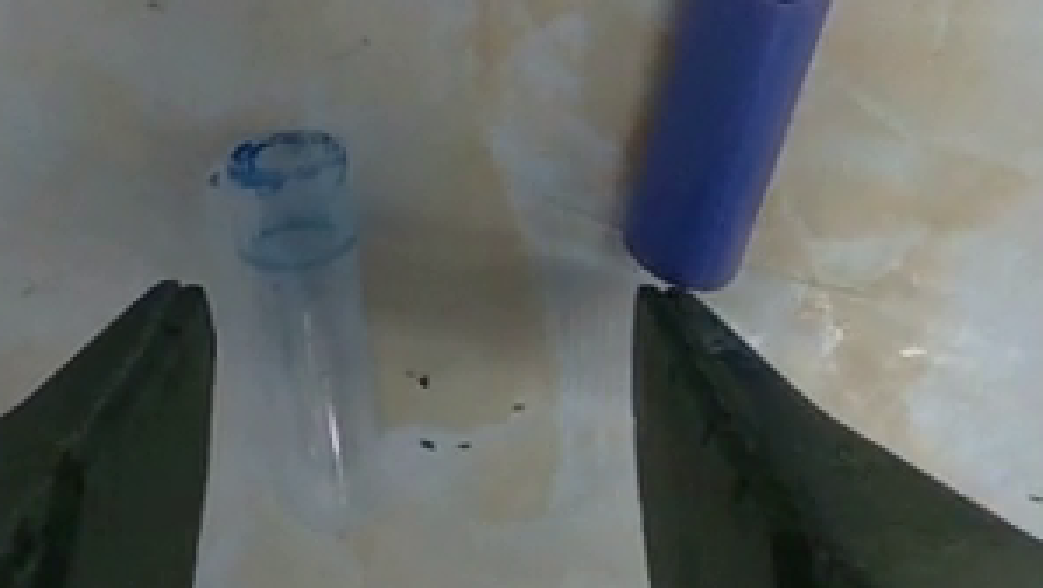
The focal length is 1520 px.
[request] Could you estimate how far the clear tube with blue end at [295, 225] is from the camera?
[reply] roughly 156mm
